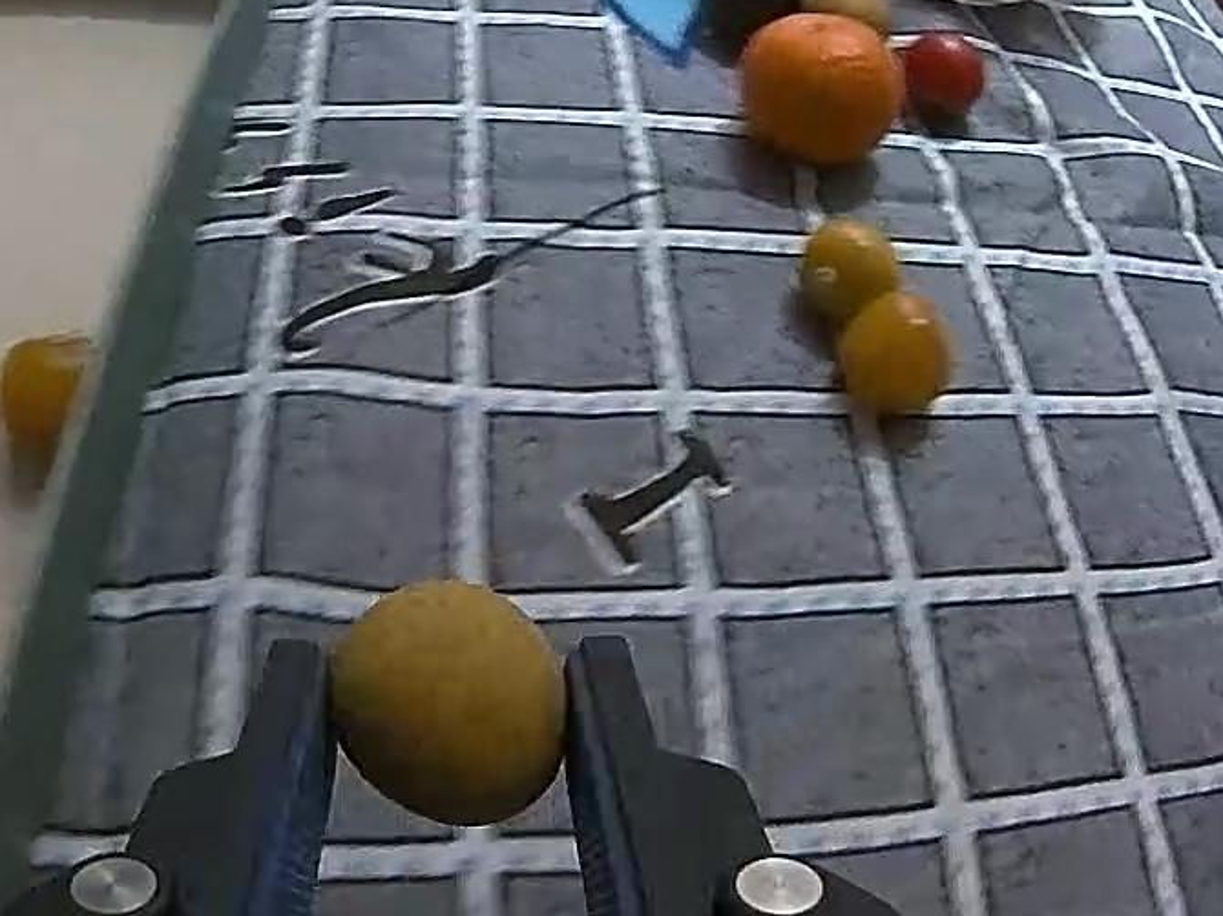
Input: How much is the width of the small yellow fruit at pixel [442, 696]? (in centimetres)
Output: About 2.3 cm
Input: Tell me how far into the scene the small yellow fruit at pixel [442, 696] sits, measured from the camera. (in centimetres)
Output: About 10.7 cm
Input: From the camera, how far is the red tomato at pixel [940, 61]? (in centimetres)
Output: About 26.6 cm
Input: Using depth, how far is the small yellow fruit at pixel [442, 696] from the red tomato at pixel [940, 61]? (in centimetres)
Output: About 23.4 cm
